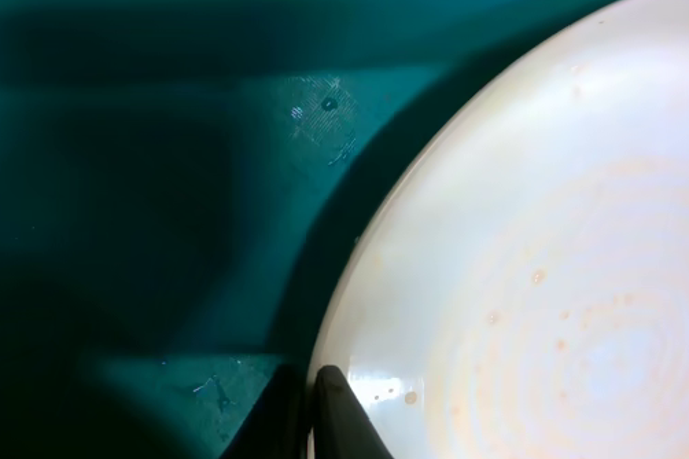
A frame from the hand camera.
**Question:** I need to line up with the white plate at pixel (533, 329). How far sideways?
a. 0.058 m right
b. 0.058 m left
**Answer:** a.

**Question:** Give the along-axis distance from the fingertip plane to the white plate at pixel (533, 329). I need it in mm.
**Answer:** 20 mm.

